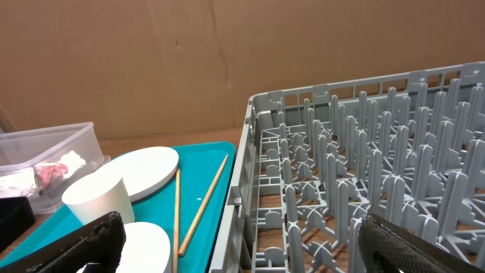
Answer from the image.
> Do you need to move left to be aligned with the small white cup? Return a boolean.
True
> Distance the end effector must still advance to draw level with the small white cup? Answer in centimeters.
17.9 cm.
